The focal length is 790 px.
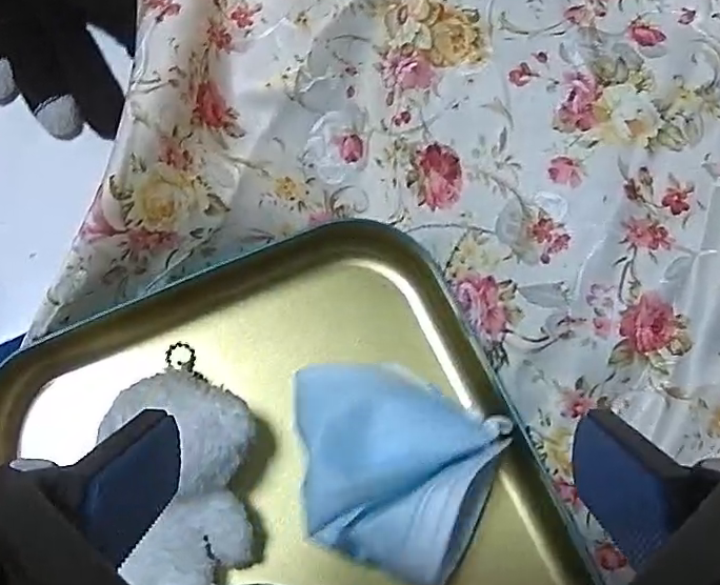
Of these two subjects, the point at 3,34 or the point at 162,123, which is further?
the point at 3,34

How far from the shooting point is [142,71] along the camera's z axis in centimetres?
28.0

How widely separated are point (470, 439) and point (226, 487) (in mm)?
90

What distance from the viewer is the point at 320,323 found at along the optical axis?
32.0 centimetres

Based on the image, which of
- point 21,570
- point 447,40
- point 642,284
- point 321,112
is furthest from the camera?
point 321,112

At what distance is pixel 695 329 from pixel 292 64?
19.6 centimetres

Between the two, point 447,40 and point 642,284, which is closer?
point 642,284

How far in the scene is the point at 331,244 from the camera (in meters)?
0.318

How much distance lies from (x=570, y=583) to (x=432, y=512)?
0.073 metres

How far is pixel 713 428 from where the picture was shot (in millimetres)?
256

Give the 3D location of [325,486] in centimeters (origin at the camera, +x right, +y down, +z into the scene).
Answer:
(-1.2, 6.6, 26.1)

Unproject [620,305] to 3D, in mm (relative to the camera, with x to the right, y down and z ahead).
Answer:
(93, 5, 272)

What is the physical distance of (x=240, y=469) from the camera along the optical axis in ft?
0.987

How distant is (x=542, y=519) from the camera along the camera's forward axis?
0.973 feet

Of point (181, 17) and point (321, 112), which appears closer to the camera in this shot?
point (181, 17)

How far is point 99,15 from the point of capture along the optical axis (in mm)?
358

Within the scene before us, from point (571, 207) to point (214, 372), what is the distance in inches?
6.03

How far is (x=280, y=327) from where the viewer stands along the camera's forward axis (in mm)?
319

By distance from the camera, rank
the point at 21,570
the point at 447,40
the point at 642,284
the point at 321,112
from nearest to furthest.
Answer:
the point at 21,570
the point at 642,284
the point at 447,40
the point at 321,112

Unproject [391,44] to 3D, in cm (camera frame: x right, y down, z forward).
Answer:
(1.2, -10.0, 30.8)

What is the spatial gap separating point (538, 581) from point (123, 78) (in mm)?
292

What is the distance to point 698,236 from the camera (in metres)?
0.272

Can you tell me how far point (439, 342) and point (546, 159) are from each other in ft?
0.281
